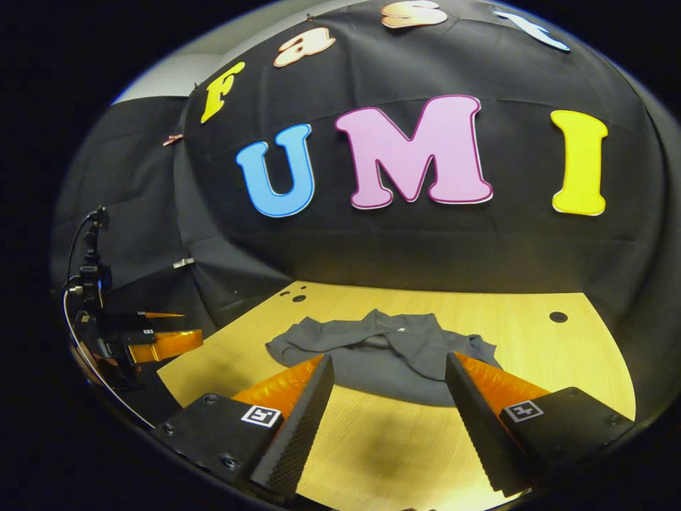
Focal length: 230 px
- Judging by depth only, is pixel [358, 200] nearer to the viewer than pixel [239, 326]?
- Yes
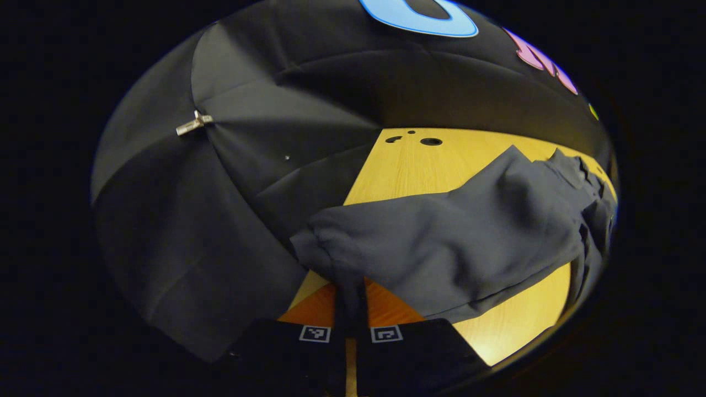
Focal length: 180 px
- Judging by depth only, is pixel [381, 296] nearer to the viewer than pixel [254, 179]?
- Yes
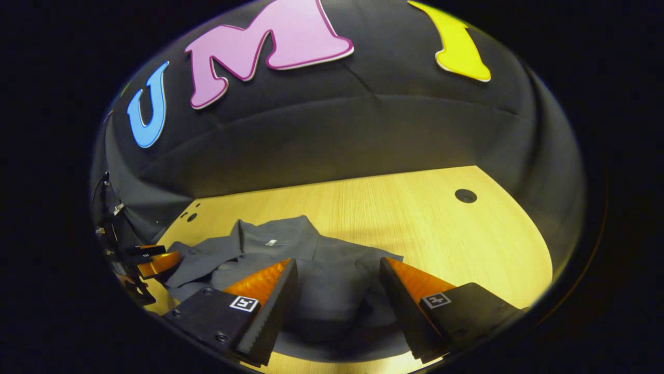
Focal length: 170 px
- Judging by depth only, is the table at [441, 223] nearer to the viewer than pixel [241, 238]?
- Yes
